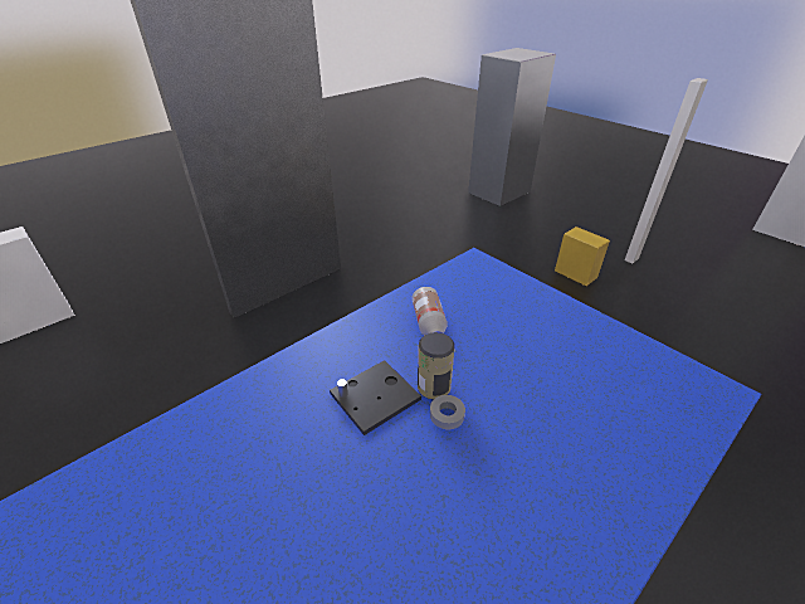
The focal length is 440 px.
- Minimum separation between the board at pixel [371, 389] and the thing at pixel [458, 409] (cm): 3 centimeters
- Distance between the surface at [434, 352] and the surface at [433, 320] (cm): 18 centimeters
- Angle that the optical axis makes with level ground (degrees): 38°
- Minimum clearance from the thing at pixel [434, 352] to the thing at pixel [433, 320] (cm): 7 centimeters
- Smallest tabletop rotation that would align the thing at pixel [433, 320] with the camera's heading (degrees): 8°
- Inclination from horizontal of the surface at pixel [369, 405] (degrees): 0°
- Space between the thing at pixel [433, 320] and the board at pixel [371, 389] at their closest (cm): 10 centimeters
